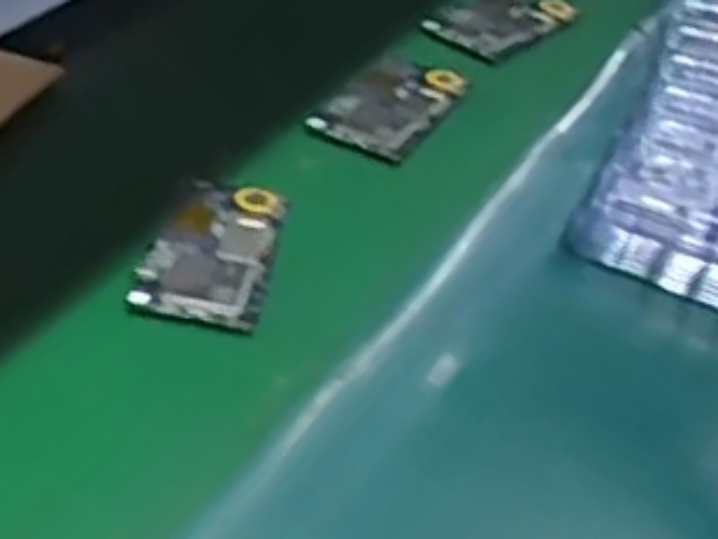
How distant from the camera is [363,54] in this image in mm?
1192

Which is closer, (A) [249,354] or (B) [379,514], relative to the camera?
(B) [379,514]

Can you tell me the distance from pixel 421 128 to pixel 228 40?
0.41 metres

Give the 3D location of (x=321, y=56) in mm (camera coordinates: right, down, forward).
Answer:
(-34, -195, 1198)

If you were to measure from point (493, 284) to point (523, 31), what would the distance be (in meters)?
0.31

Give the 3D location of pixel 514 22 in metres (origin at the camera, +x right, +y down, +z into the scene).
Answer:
(0.113, -0.181, 0.965)

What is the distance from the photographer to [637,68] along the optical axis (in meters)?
0.89

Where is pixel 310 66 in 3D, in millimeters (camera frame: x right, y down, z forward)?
(-45, -188, 1208)

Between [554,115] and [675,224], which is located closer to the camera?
[675,224]

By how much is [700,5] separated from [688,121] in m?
0.17

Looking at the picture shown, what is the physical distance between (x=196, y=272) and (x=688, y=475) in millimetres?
264

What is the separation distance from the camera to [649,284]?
2.396 ft

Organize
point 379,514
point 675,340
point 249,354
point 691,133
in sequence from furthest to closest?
point 691,133
point 675,340
point 249,354
point 379,514

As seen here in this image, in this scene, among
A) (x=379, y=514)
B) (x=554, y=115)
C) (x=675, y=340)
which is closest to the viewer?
(x=379, y=514)

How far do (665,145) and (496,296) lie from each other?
16.3cm

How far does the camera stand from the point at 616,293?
0.73 m

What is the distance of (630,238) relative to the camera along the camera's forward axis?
2.401 ft

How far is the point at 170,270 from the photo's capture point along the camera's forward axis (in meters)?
0.68

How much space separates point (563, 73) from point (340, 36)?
0.32m

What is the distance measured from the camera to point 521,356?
2.266ft

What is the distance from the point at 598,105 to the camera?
865 mm

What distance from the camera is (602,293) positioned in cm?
73.1

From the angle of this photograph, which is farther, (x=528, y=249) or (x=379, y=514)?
(x=528, y=249)
